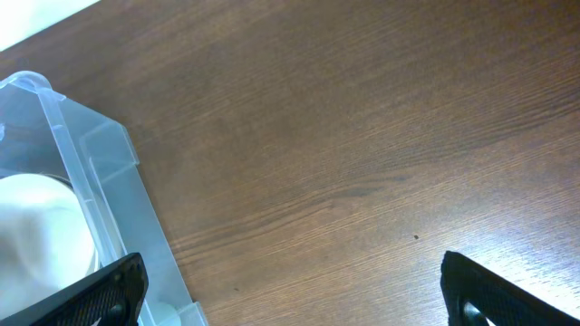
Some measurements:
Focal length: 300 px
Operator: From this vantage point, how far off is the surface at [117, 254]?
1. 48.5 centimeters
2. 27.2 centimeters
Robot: 2
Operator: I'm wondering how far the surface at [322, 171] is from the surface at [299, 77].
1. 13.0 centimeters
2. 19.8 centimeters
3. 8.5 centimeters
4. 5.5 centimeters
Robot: 1
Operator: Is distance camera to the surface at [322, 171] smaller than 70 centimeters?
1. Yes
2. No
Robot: 1
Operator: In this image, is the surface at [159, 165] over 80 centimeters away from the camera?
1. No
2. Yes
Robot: 1
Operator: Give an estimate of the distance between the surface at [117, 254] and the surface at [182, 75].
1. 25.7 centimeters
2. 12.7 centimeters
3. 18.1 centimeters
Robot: 1
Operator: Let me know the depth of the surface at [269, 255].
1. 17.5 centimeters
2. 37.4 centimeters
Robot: 2
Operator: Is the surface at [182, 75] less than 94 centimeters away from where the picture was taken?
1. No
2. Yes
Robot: 2
